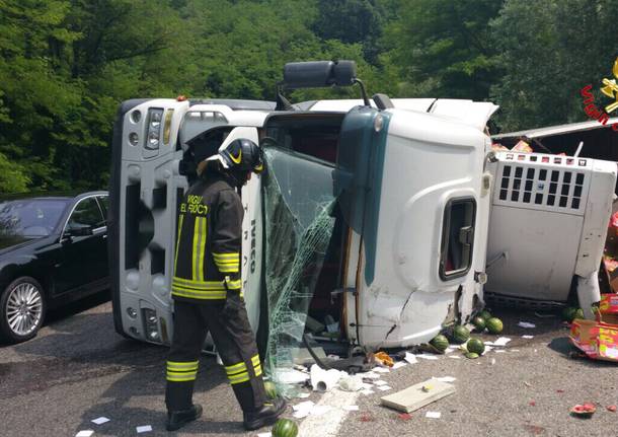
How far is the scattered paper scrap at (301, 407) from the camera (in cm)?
428.1
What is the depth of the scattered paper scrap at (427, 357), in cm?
528.3
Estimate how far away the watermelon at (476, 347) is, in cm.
531.2
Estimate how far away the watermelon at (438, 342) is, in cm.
531.2
